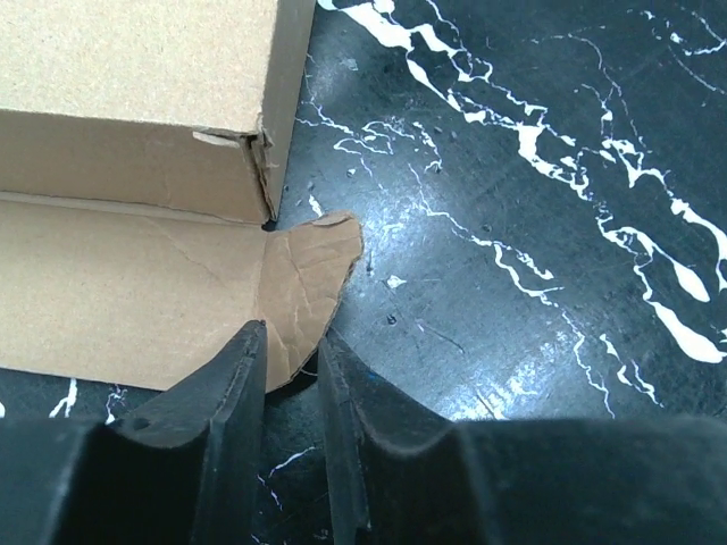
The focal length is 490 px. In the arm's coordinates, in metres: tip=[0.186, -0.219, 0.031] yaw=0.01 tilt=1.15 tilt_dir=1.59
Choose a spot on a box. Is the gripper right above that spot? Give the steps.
Box: pixel (57, 133)
Where the gripper would land: (289, 335)
Offset right in the picture ~ -0.059 m
Offset up in the picture ~ 0.047 m
Picture right, in the arm's axes = (cos(yaw), sin(yaw)) = (cos(0.01), sin(0.01)) = (1.000, 0.010)
Picture up, in the arm's axes = (-sin(yaw), cos(yaw)) = (-0.010, 1.000)
Move = offset right * picture right + offset up * picture up = -0.059 * (1.000, 0.010) + 0.047 * (-0.010, 1.000) = (-0.059, 0.046) m
Target = tip + move = (0.186, -0.219) + (-0.059, 0.046) = (0.127, -0.173) m
Length of the move = sqrt((-0.059)**2 + 0.046**2) = 0.075 m
Lined up (within 0.02 m)? 0.075 >= 0.02, so no
